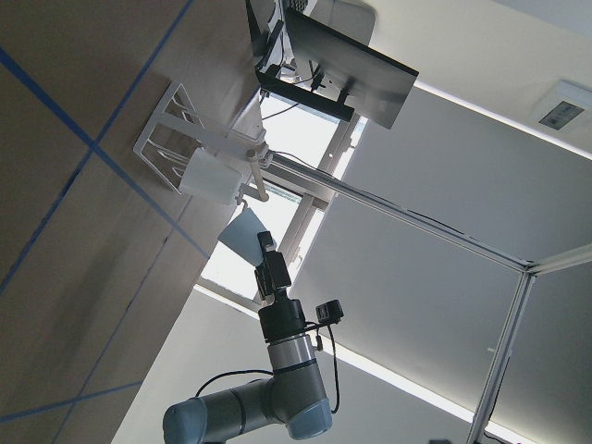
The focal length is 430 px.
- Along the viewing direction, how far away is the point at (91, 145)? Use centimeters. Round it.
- About 55 centimeters
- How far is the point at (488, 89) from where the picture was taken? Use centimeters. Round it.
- About 258 centimeters
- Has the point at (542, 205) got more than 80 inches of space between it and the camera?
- Yes
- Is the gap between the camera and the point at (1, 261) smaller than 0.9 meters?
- Yes
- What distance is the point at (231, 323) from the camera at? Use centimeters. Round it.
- About 242 centimeters
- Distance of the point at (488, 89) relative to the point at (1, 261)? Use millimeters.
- About 2708 millimeters
